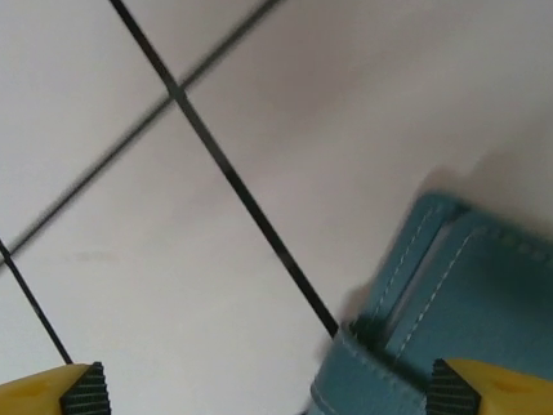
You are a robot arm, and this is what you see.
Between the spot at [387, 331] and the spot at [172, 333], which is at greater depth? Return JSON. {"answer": "spot at [172, 333]"}
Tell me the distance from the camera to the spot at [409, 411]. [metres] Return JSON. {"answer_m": 0.125}
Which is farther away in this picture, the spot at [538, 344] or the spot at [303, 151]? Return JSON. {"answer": "spot at [303, 151]"}
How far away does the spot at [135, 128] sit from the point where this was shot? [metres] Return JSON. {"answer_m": 0.156}
